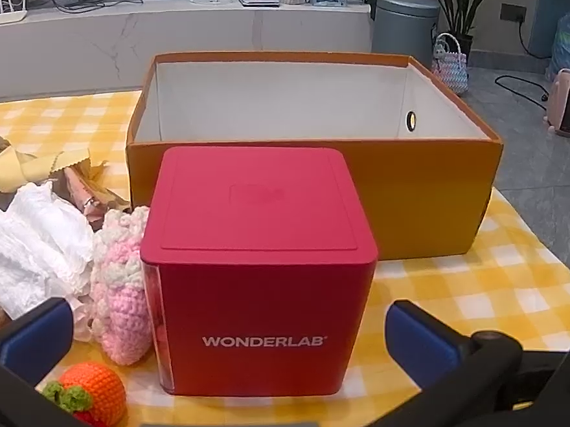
<question>how far between the red WONDERLAB container near (258, 247) and the orange cardboard box near (420, 153)</question>
<answer>16.7 cm</answer>
<question>How long is the red WONDERLAB container, as best you can tell?</question>
<answer>15.4 cm</answer>
<question>Please work out how wide the red WONDERLAB container is.</question>
<answer>10.8 cm</answer>
<question>Let me know the depth of the orange cardboard box.</question>
<answer>33.0 cm</answer>
